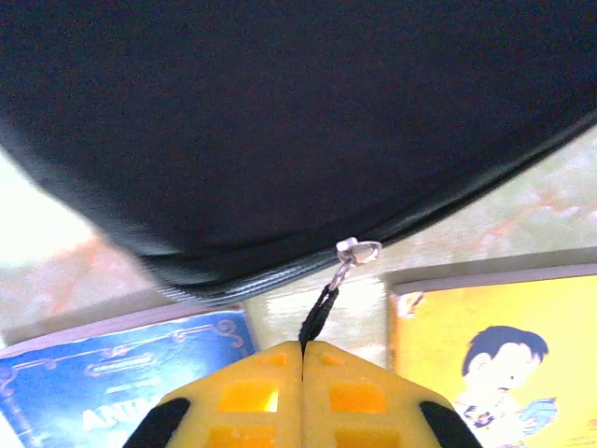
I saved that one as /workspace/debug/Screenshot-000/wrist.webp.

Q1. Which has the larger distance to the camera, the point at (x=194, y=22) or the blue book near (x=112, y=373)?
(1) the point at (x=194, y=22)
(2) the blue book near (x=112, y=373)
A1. 2

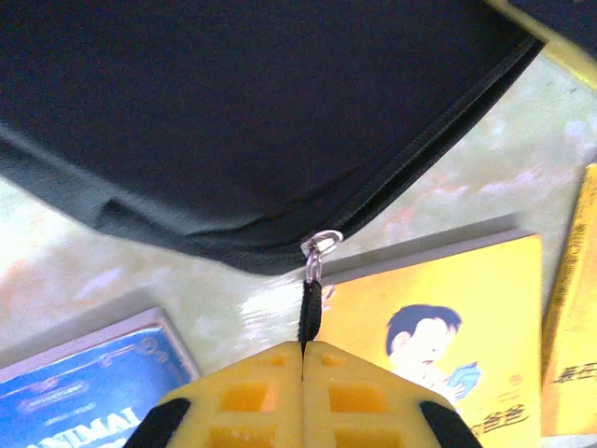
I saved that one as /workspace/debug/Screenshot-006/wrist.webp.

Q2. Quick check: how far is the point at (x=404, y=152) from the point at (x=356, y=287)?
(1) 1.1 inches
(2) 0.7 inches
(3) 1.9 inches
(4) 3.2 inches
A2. 4

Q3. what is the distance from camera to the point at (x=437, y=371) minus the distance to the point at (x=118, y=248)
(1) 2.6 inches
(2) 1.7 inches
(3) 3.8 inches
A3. 2

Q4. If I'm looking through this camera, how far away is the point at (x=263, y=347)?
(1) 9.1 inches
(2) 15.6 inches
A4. 1

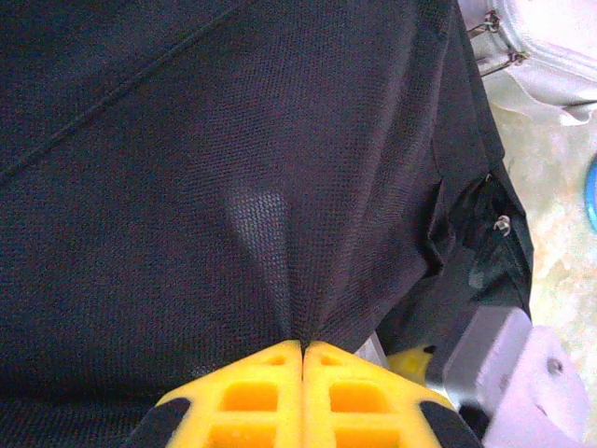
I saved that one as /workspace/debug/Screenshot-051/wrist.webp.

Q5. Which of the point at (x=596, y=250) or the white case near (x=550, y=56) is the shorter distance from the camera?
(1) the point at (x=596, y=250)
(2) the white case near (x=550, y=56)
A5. 2

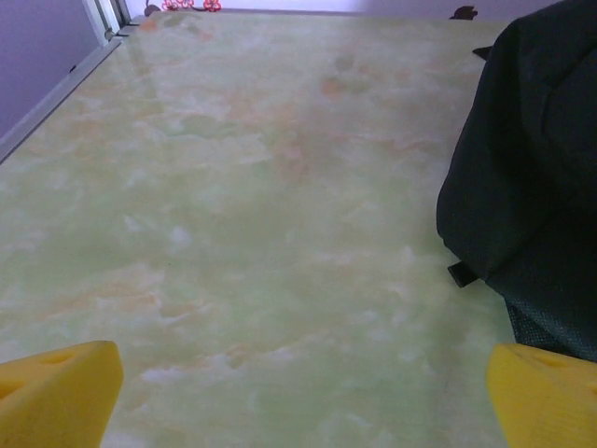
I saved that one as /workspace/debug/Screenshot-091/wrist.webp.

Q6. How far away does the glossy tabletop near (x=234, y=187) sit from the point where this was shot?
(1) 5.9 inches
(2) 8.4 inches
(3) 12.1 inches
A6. 2

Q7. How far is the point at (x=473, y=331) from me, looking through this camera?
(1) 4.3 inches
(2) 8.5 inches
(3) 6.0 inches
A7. 3

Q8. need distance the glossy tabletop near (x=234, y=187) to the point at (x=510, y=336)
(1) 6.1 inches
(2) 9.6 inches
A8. 1

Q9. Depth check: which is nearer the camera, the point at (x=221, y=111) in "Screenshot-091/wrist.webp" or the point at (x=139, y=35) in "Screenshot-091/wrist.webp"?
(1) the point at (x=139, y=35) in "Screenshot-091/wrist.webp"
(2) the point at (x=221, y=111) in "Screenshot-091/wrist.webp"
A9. 2

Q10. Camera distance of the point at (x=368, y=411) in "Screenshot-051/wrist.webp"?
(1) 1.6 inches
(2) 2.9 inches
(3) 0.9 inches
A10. 2

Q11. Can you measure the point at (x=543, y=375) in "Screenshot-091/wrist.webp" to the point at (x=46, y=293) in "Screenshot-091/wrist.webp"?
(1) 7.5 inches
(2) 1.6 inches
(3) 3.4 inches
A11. 1

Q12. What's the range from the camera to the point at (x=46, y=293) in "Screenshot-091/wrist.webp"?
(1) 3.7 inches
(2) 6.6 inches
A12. 2

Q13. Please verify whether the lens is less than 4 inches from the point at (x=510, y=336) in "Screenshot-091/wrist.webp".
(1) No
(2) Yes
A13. 1

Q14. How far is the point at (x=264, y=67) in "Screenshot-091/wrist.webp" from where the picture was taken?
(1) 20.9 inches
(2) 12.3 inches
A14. 2

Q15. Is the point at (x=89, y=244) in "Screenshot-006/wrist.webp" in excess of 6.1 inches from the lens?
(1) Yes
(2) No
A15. 1

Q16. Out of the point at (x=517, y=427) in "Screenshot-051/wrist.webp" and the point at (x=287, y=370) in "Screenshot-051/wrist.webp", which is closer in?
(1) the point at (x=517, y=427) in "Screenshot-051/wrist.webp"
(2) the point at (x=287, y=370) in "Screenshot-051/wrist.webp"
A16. 2

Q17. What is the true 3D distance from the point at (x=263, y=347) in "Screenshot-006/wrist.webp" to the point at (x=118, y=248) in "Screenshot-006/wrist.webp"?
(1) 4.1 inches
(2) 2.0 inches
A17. 1

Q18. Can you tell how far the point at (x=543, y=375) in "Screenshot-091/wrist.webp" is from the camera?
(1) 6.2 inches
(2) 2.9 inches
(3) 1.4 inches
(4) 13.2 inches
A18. 2

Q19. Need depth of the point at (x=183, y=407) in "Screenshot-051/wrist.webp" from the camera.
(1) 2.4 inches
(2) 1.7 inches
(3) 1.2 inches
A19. 1

